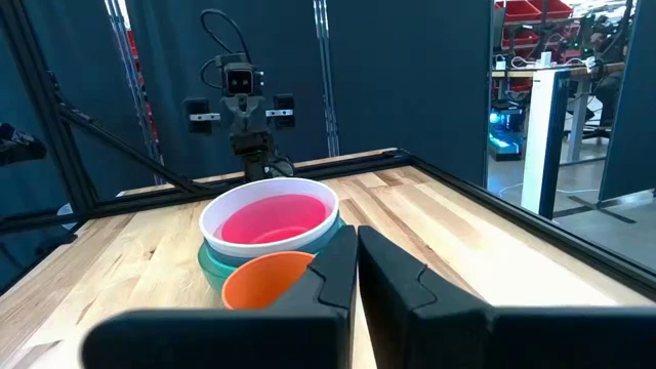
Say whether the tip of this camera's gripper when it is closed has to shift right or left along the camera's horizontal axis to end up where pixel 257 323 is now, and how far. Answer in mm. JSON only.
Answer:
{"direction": "left", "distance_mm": 18}

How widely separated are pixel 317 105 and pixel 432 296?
157.1 centimetres

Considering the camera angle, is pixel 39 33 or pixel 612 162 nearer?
pixel 39 33

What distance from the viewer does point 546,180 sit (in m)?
1.797

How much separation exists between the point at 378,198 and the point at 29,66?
0.664 metres

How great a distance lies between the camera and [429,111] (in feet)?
5.435

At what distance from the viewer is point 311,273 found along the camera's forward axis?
71mm

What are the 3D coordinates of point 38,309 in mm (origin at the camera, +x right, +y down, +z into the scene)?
(-361, 156, 412)

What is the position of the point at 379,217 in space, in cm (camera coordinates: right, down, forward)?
(8.7, 5.6, 55.5)

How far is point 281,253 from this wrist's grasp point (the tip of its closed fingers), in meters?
0.179

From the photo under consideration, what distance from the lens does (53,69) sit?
1.330 m

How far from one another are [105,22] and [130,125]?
0.412 meters

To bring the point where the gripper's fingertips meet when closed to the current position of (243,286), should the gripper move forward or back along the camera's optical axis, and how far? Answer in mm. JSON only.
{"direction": "forward", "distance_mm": 148}

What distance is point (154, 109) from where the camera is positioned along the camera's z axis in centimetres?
144.7

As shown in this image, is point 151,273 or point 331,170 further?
point 331,170

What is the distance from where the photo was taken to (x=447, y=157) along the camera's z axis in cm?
174.9

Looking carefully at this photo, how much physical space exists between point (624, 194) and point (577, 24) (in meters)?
1.765

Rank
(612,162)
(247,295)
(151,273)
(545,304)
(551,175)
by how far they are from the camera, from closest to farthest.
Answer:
(247,295) < (545,304) < (151,273) < (551,175) < (612,162)

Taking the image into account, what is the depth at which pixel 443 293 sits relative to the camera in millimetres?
63

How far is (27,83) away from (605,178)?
108.96 inches

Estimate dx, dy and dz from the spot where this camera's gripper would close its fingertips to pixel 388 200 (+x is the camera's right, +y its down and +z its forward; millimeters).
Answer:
(104, 12, 511)

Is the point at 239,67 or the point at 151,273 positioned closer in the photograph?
the point at 151,273

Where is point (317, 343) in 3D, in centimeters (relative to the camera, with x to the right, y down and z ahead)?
(-0.1, 1.6, 3.4)

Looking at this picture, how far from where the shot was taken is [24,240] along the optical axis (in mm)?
662

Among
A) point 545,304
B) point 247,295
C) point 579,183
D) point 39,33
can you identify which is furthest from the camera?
point 579,183

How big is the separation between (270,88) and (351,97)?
382mm

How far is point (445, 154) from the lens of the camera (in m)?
1.741
